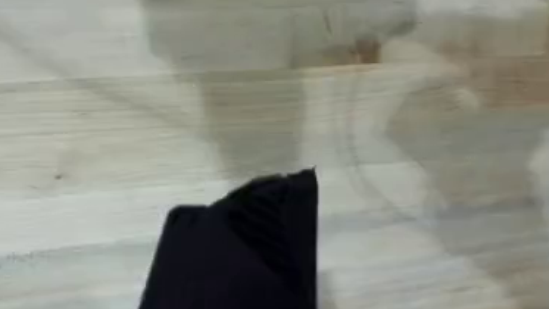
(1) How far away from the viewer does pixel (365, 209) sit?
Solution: 19.1 inches
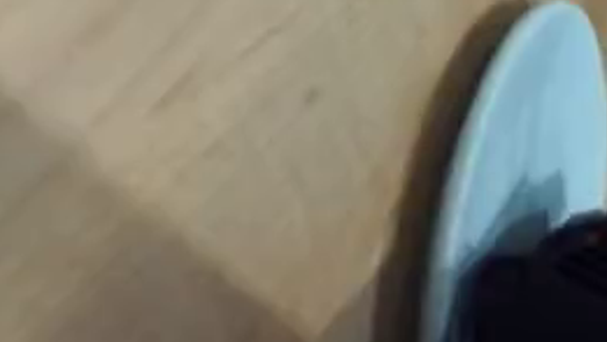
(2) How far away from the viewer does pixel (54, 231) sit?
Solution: 3.2 inches
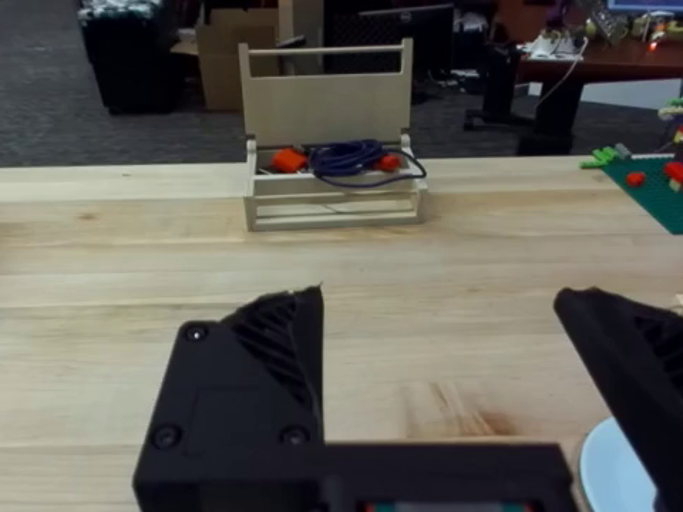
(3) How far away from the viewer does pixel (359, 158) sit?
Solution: 21.4 inches
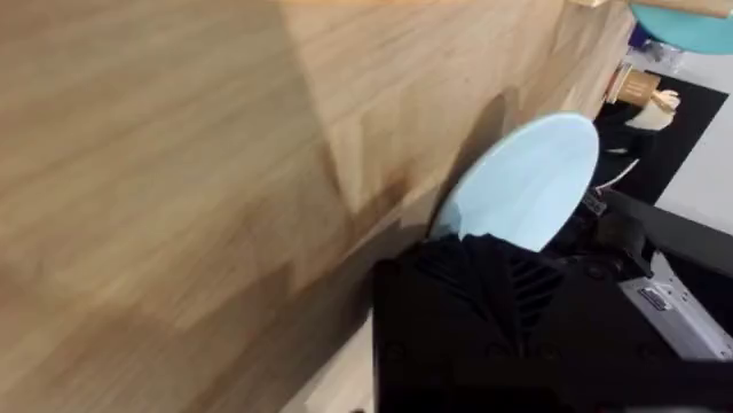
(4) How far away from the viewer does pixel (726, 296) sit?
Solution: 74.1 inches
